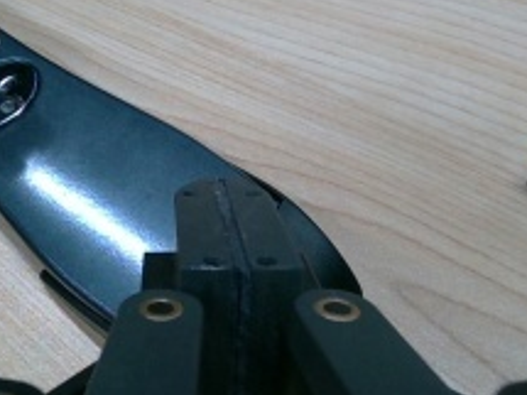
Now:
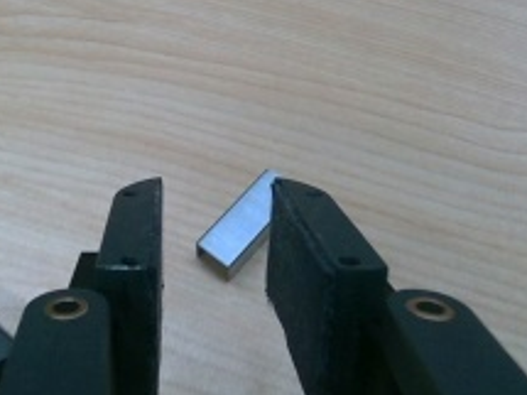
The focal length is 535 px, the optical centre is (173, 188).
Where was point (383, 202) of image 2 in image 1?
out of view
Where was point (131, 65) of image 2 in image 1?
out of view
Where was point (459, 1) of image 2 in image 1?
out of view
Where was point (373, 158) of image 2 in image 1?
out of view
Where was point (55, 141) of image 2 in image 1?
[335, 34]
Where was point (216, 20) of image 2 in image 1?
out of view
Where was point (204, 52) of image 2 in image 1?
out of view
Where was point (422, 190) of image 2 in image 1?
out of view
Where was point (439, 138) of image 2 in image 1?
out of view
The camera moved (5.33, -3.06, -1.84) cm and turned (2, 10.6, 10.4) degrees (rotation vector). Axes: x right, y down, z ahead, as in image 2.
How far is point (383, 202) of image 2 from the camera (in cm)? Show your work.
Match in image 1: out of view, so can't triangulate
Estimated depth ~ 16.8 cm
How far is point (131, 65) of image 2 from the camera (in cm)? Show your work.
Match in image 1: out of view, so can't triangulate
Estimated depth ~ 21.1 cm
